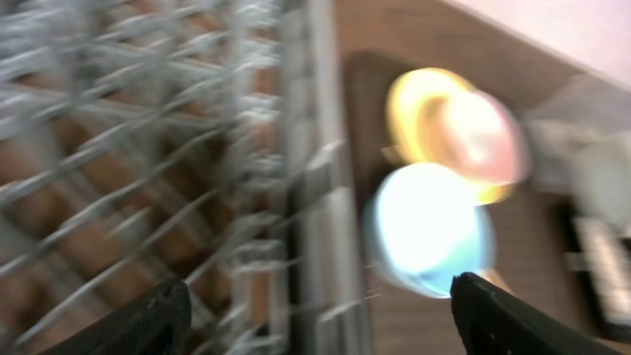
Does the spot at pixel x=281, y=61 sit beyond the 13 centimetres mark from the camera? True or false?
True

